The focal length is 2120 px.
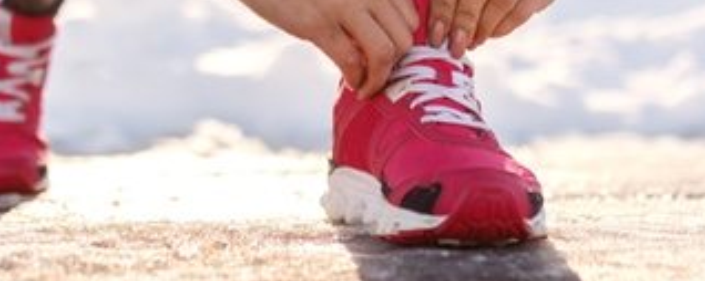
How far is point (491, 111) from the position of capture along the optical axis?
138 inches

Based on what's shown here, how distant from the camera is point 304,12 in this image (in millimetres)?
1342

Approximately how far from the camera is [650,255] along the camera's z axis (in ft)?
4.61

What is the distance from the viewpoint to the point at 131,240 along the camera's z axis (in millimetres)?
1482

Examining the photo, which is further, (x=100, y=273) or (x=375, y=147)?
(x=375, y=147)

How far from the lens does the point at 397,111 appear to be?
149cm

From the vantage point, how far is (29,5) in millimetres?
1926

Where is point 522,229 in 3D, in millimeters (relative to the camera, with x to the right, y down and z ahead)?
(114, 60, 1432)

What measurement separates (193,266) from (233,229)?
9.6 inches

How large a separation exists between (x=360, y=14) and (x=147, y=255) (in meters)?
0.21

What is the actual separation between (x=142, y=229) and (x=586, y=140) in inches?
67.9

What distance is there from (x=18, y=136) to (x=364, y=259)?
71 cm

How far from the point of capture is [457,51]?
4.89 feet

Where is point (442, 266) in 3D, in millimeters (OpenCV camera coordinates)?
(55, 78, 1313)

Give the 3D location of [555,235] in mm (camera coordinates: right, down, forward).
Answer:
(147, 69, 1542)

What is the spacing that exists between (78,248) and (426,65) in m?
0.28

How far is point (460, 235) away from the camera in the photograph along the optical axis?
1.41 meters

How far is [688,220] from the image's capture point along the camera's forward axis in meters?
1.70

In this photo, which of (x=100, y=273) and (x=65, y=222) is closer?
(x=100, y=273)

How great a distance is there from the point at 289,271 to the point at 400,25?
19 centimetres
